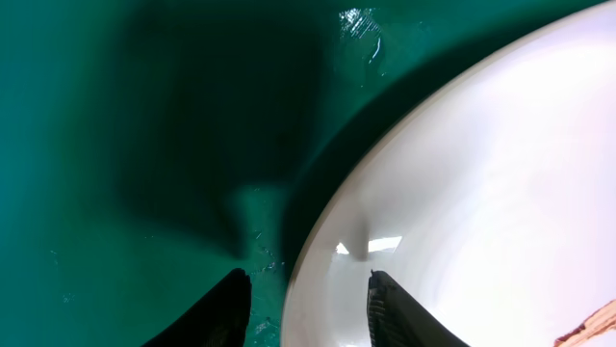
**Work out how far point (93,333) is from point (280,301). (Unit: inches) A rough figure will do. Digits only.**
3

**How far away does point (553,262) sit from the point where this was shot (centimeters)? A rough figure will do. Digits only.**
12

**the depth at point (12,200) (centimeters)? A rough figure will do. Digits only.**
9

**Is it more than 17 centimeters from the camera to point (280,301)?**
no

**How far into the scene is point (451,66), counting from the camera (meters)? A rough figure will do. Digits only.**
0.09

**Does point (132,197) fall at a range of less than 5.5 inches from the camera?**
yes

